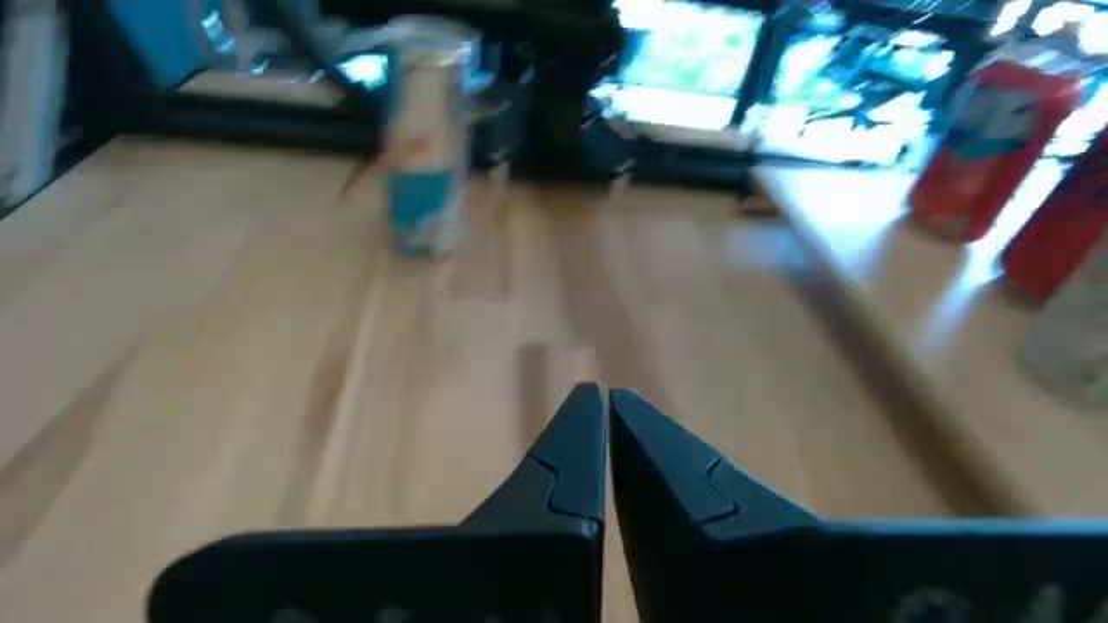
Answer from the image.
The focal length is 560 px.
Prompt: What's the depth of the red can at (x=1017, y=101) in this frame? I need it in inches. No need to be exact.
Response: 14in

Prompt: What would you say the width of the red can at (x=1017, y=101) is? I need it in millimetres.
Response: 59mm

